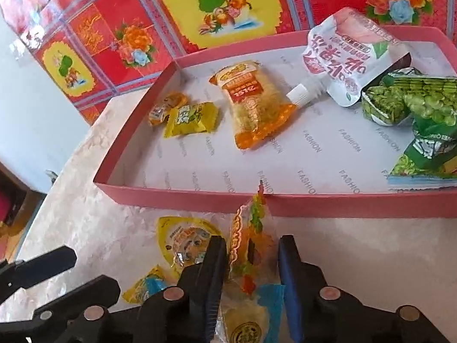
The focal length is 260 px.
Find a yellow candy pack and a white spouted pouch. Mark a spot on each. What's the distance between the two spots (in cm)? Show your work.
Yellow candy pack: pixel (191, 118), depth: about 20.8 cm
White spouted pouch: pixel (349, 48), depth: about 17.3 cm
Gap in the image plane: about 13.2 cm
Depth gap = 20.8 - 17.3 = 3.5 cm
Distance = sqrt(gap in the image plane^2 + depth gap^2) = sqrt(13.2^2 + 3.5^2) = 13.7 cm
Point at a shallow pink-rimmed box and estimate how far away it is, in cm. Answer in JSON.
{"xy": [452, 202], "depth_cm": 10.1}
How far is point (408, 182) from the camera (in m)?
0.13
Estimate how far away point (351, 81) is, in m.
0.17
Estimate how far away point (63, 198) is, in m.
0.24
